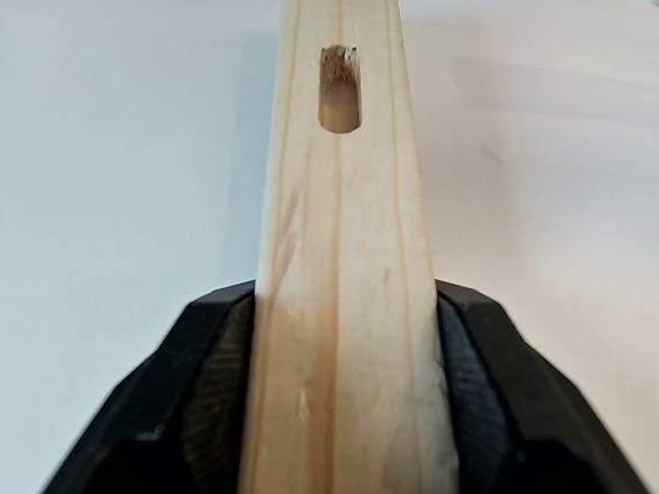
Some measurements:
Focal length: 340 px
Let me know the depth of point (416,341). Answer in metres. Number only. 0.07
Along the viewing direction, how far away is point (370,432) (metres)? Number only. 0.07
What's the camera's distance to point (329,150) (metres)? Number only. 0.10
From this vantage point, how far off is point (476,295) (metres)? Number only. 0.07
